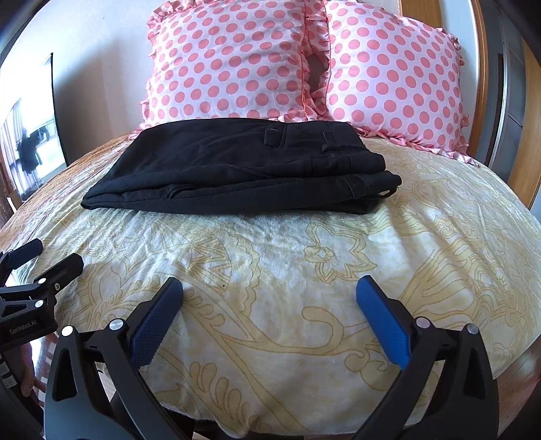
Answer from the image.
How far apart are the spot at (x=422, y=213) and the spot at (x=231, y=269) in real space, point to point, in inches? 7.2 inches
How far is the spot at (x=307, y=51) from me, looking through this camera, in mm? 395 millimetres
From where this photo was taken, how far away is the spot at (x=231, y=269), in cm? 12.4 centimetres
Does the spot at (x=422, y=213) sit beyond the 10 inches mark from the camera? no
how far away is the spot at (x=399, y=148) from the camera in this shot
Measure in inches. 13.3 inches
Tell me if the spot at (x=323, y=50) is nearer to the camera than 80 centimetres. yes
